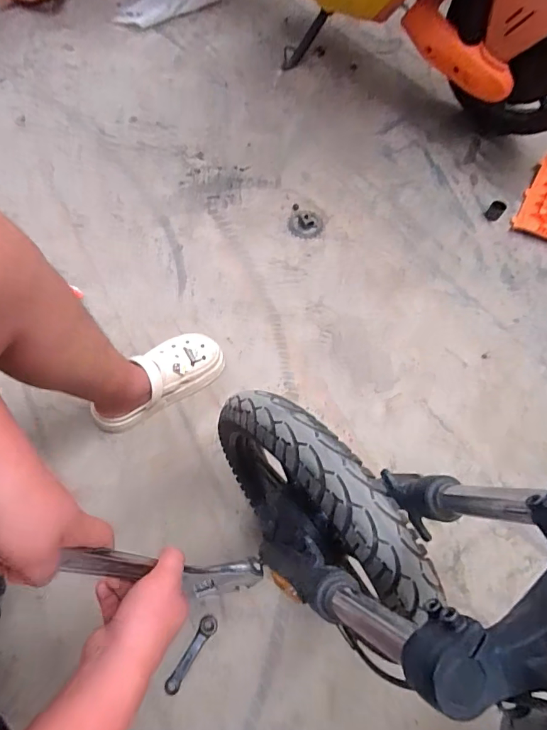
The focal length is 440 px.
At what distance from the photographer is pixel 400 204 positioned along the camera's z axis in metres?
1.17

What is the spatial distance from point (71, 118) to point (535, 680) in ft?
4.58

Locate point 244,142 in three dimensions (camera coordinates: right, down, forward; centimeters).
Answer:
(-9.0, -56.8, 119.9)

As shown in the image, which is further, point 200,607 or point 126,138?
point 126,138

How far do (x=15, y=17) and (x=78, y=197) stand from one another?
0.69 meters

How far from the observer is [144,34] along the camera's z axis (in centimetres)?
136.0

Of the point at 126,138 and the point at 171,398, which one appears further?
the point at 126,138

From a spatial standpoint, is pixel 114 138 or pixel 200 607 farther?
pixel 114 138

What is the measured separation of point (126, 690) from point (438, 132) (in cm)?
140.9

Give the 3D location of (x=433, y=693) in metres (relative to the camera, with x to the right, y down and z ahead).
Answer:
(0.085, 0.182, 0.237)

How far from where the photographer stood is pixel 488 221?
1.15 meters

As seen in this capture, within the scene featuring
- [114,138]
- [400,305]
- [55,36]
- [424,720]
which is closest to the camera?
[424,720]

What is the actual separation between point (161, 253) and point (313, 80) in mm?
738

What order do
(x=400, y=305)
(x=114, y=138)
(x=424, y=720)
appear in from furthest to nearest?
(x=114, y=138) → (x=400, y=305) → (x=424, y=720)

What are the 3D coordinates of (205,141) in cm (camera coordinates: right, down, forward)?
(-18.8, -56.3, 117.1)

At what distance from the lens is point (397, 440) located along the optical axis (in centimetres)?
86.7

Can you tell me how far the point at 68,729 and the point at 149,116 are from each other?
4.256 feet

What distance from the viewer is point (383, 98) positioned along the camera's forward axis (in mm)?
1342

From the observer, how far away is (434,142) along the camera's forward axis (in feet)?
4.18

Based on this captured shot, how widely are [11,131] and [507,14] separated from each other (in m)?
1.15

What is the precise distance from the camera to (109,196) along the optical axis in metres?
1.04

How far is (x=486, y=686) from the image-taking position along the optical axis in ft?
0.78

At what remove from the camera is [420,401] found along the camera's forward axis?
0.91 metres
